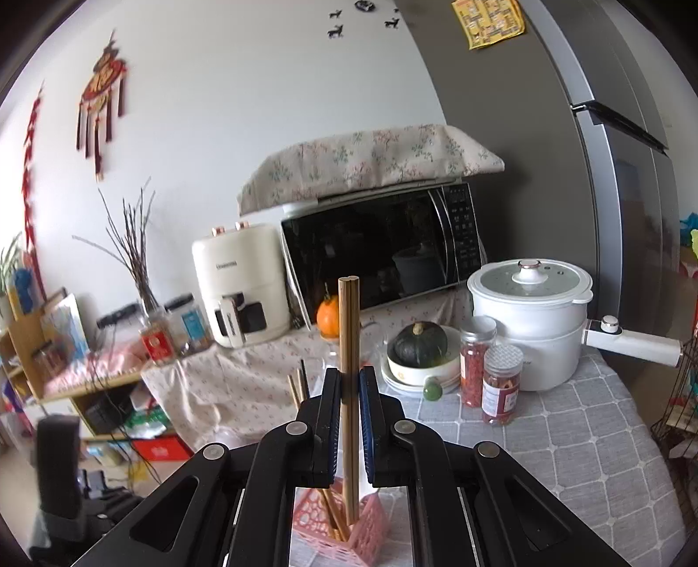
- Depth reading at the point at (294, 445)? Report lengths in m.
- Approx. 0.068 m.
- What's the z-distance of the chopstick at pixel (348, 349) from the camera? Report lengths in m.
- Approx. 0.109 m.
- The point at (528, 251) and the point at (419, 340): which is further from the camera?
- The point at (528, 251).
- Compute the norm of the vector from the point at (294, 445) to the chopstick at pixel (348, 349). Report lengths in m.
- Approx. 0.049 m.
